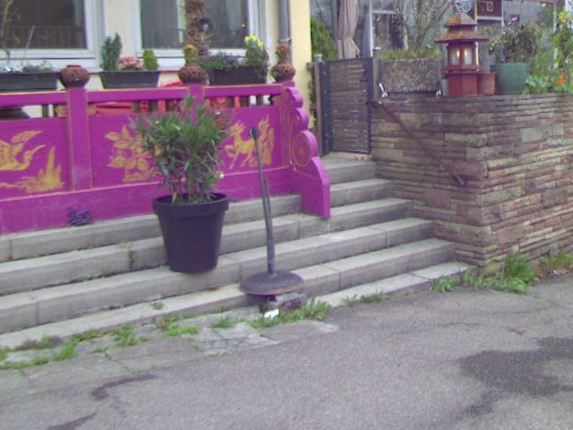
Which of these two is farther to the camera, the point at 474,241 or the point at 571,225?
the point at 571,225

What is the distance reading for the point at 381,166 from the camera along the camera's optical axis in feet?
25.6

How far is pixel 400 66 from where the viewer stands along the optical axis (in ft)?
23.9

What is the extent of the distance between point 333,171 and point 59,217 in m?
2.69

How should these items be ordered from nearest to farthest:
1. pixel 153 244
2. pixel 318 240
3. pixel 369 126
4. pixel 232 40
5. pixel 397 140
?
pixel 153 244 → pixel 318 240 → pixel 397 140 → pixel 369 126 → pixel 232 40

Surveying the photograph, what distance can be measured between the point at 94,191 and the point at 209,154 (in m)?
1.05

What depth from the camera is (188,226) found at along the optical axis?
18.7 ft

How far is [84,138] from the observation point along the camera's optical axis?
6.15 metres

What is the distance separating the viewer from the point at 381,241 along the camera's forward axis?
269 inches

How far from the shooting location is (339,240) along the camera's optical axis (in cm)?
656

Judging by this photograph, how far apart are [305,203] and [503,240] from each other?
1.87m

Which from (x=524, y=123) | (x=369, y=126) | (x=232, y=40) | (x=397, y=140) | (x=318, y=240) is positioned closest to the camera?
(x=318, y=240)

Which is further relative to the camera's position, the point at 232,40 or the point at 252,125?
the point at 232,40

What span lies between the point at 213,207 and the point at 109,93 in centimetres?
136

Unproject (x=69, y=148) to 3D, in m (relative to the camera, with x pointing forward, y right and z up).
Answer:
(6.12, -1.68, 0.51)

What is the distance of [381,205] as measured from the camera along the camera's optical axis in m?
7.16

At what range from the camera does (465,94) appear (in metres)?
6.76

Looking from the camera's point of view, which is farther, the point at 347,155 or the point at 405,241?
the point at 347,155

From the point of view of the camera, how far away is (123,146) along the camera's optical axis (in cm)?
634

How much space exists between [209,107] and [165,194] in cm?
127

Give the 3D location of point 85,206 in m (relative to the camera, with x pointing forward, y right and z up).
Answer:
(6.16, -1.55, 0.08)

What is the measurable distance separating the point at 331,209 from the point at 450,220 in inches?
44.4

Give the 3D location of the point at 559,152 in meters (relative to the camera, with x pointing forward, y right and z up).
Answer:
(7.45, 2.81, 0.60)
